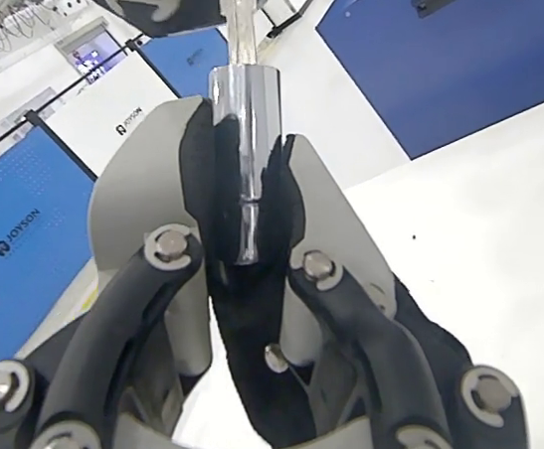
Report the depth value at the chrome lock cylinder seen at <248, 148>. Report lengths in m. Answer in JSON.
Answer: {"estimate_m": 0.114}
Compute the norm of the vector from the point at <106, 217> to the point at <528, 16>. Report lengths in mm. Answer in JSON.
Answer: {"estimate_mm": 623}
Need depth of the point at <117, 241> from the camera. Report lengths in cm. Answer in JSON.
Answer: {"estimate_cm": 9.2}
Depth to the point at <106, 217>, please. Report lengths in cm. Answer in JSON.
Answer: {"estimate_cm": 9.3}
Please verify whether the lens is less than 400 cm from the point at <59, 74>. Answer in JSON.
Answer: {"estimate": false}
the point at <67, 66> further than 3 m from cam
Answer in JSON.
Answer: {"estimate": true}
